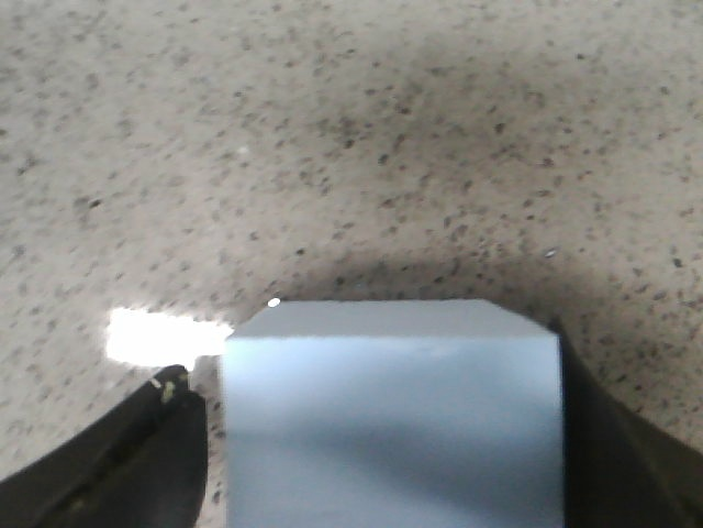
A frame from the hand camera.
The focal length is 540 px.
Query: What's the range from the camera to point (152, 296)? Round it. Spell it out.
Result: fifteen centimetres
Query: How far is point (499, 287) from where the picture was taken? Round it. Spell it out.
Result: fifteen centimetres
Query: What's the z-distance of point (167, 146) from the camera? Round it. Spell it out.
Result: fifteen centimetres
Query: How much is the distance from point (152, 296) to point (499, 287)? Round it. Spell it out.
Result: ten centimetres
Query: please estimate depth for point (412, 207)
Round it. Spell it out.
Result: fifteen centimetres
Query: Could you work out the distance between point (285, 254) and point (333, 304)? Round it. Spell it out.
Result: two centimetres
